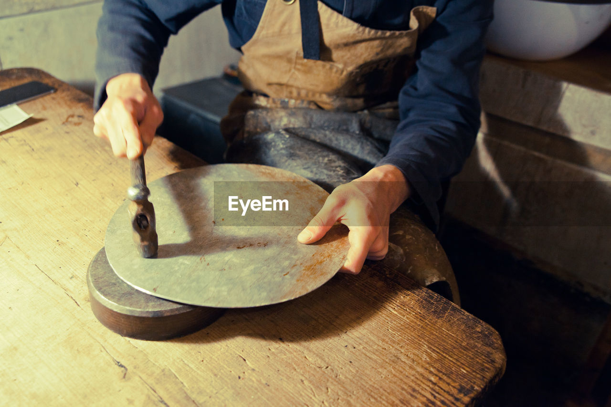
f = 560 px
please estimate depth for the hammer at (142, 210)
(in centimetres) 65.4 centimetres.
